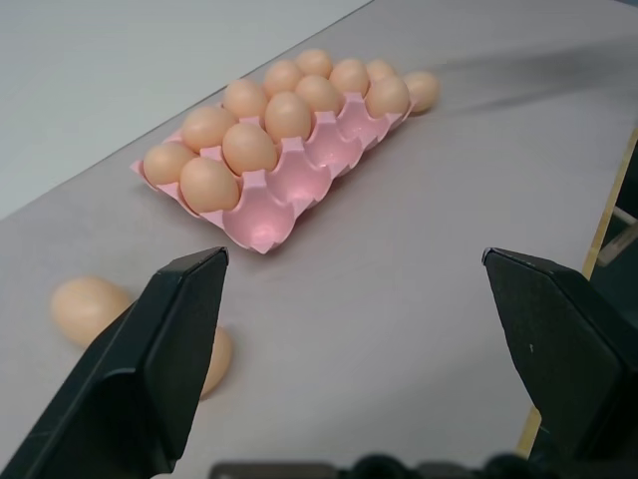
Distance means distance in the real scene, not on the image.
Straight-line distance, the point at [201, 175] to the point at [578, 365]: 24.4 centimetres.
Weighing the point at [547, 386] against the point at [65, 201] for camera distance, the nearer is the point at [547, 386].
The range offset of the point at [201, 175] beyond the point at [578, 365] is 19.9 centimetres.
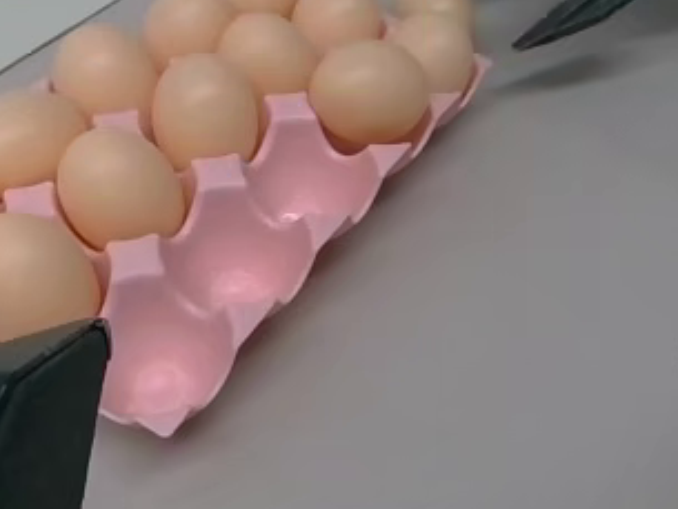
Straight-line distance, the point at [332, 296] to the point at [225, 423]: 6.5 centimetres.
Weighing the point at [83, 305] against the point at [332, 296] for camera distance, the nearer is the point at [83, 305].
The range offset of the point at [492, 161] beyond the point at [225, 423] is 10.0 centimetres.
